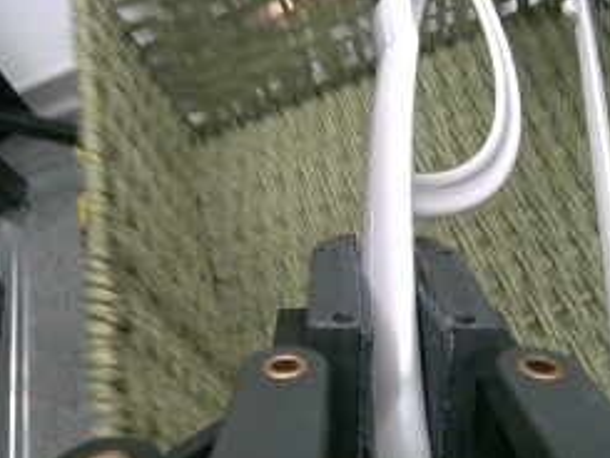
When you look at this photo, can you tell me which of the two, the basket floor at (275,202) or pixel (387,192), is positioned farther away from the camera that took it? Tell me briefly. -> Probably the basket floor at (275,202).
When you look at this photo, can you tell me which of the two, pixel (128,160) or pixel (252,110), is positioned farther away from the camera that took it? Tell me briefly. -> Probably pixel (252,110).
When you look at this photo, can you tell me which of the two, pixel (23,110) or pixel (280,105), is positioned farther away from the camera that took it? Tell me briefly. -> Probably pixel (23,110).
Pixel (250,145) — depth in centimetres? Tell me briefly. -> Maybe 31.8 cm.
